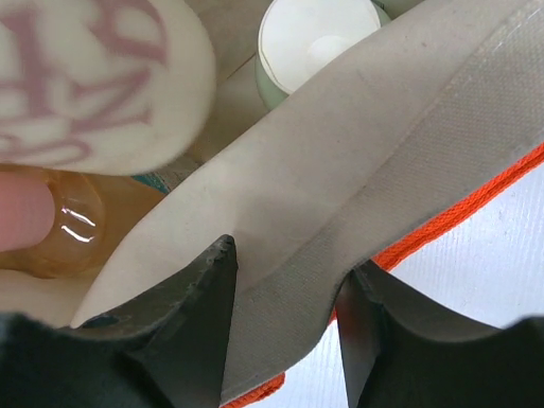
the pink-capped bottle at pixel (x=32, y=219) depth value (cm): 15.6
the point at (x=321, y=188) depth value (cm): 12.7
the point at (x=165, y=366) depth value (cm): 6.5
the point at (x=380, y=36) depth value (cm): 12.1
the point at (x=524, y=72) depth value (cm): 9.8
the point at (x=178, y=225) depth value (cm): 15.3
